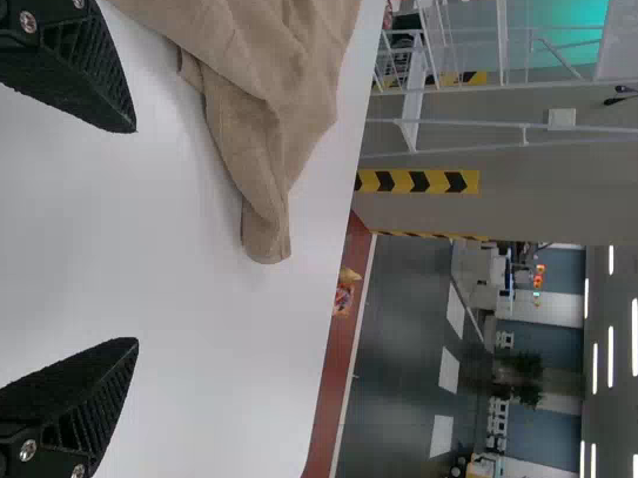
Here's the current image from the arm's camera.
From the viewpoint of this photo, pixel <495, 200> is 8 ft away.
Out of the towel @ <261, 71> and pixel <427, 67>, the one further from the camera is pixel <427, 67>.
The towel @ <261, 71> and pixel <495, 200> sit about 7 ft from each other.
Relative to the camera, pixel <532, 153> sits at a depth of 7 ft.
